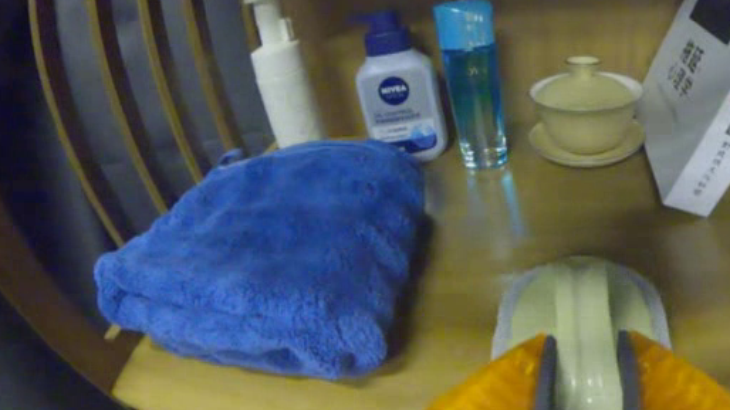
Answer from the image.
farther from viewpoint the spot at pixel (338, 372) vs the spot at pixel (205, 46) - the spot at pixel (205, 46)
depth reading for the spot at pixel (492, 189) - 32 cm
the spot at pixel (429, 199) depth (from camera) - 34 cm
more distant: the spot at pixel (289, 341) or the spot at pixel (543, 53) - the spot at pixel (543, 53)
